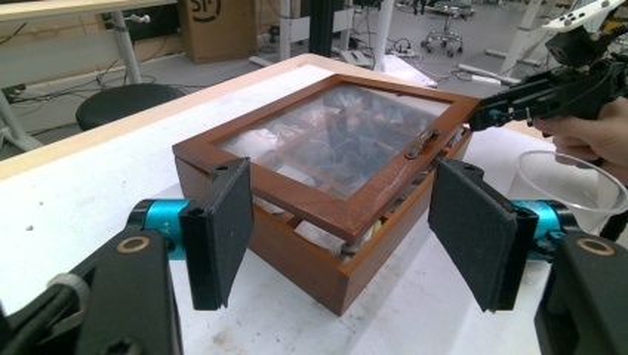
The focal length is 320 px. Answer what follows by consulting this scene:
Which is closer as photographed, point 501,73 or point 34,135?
point 34,135

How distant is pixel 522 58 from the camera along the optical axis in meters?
2.923

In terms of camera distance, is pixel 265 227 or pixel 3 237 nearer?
pixel 265 227

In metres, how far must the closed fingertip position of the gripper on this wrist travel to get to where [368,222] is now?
0.098

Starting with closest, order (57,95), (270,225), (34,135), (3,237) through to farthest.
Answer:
(270,225), (3,237), (34,135), (57,95)

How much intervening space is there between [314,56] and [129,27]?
7.049ft

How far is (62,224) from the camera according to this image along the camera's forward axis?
285 mm

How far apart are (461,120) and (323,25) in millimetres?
1288

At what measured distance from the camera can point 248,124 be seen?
0.329 m

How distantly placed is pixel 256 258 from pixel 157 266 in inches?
8.47

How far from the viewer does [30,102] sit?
1826 mm

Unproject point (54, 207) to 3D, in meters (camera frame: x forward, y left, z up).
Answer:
(0.299, 0.244, -0.029)

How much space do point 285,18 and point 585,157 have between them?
2192 mm

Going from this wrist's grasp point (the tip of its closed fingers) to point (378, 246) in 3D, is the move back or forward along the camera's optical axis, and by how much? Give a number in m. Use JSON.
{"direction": "forward", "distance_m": 0.114}

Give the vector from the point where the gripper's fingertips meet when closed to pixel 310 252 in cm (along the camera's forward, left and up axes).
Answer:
(10.2, 1.2, -4.3)

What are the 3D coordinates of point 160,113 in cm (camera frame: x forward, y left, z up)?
(47.5, 22.8, 9.6)

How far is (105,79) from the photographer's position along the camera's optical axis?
7.074ft

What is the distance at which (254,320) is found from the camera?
227mm

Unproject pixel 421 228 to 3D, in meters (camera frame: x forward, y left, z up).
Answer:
(0.308, -0.103, -0.049)

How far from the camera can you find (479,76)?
2.629 metres

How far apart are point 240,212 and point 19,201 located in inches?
13.07

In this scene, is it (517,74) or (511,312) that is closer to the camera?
(511,312)

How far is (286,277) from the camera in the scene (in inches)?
10.03

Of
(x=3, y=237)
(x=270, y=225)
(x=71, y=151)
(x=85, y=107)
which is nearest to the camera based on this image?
(x=270, y=225)

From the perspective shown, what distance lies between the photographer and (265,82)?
22.35 inches

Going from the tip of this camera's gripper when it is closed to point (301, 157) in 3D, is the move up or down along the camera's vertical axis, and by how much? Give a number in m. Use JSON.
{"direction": "up", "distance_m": 0.026}

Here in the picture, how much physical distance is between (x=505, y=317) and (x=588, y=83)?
226mm
